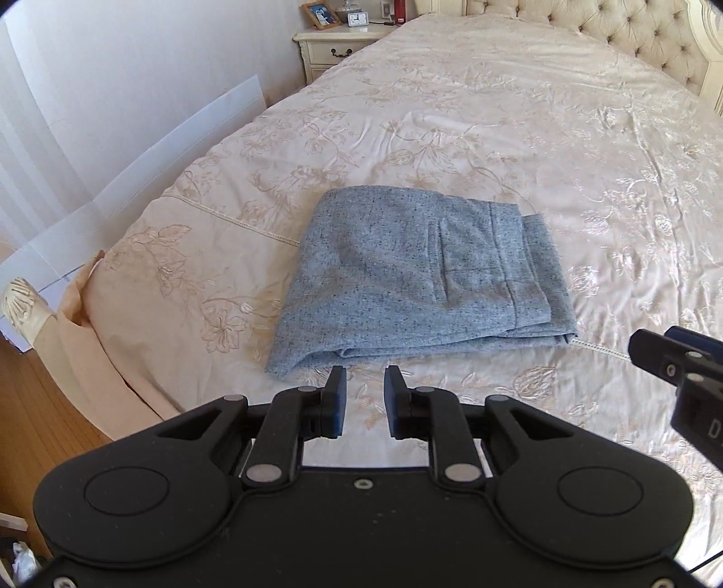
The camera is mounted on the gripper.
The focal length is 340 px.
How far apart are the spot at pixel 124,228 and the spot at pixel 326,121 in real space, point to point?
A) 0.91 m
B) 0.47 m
A

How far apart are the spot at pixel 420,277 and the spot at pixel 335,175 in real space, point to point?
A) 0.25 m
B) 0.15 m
A

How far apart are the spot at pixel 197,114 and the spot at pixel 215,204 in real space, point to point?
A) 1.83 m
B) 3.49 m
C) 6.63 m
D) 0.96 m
D

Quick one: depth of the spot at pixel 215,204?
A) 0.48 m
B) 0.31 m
A

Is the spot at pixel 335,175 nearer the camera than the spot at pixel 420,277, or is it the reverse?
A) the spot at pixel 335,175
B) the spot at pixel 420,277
B

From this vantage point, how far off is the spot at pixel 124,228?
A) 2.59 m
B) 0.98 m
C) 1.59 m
B

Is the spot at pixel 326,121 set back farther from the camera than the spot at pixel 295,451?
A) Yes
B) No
A

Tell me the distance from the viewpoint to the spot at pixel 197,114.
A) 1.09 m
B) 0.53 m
A

